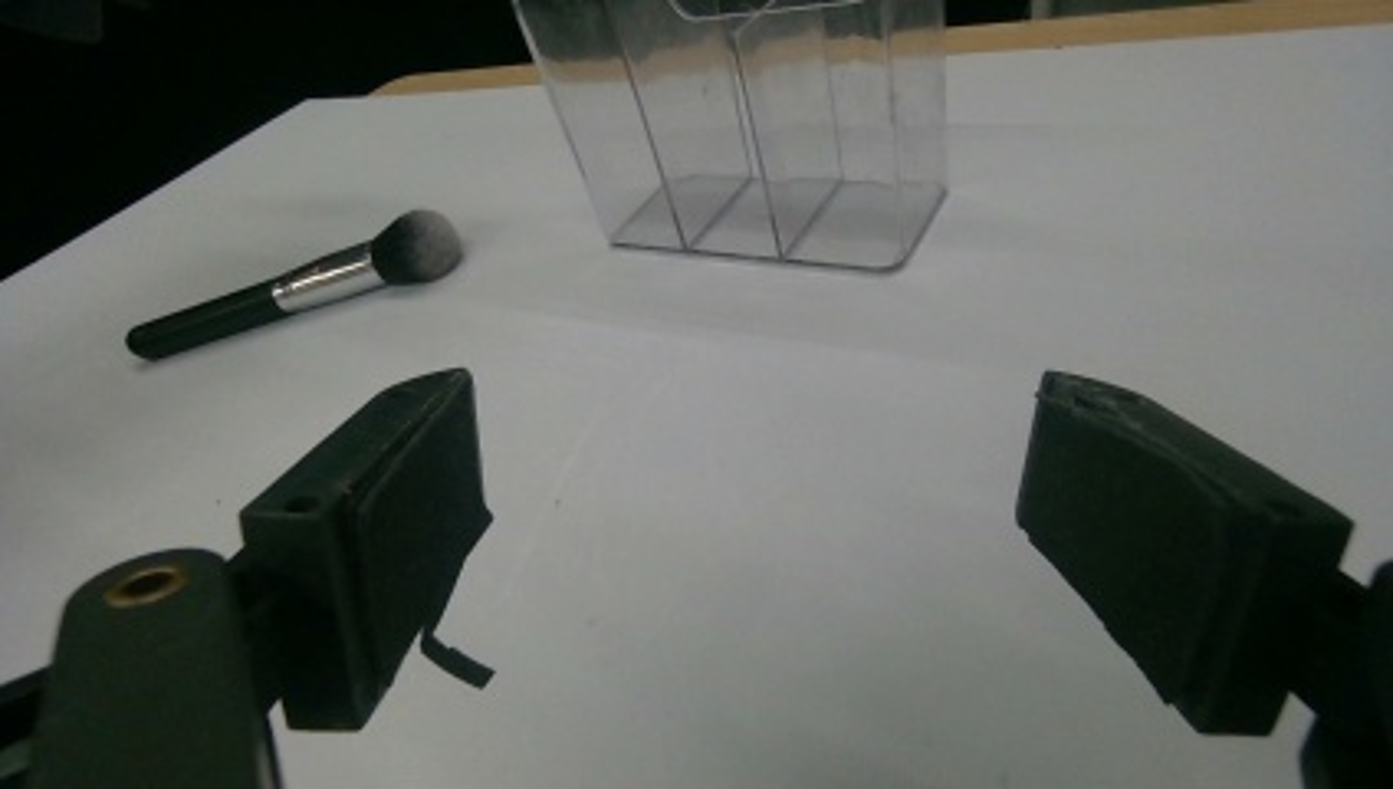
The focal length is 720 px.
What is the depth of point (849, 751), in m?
0.14
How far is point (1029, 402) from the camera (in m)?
0.18
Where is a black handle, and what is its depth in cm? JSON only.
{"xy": [244, 310], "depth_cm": 32.1}
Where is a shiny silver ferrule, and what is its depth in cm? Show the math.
Location: (340, 274)
Opposite edges: (273, 298), (373, 265)
Size in the image = √((373 - 273)² + (298 - 265)²) = 105 px
True size ≈ 4.9 cm
Distance from the camera = focal length · true size / size in the image = 720 · 4.9 / 105 = 33.6 cm
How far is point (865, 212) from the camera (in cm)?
22.1
